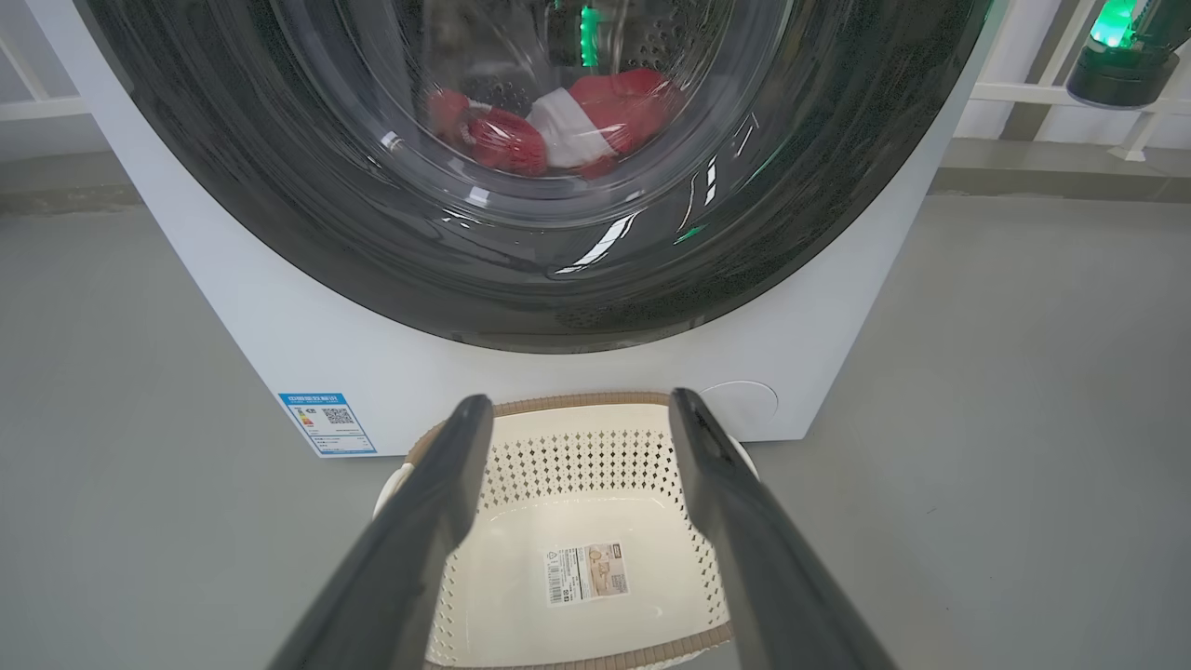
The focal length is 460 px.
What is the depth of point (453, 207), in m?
0.34
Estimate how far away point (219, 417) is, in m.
0.59
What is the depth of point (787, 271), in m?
0.32
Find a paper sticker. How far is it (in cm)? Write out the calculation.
Location: (584, 569)
Opposite edges: (547, 579), (624, 567)
Span in the image = sqrt((624 - 547)^2 + (579 - 567)^2) = 78 px
Actual span: about 7.6 cm
Depth = focal length * actual span / span in the image = 460 * 7.6 / 78 = 44.8 cm
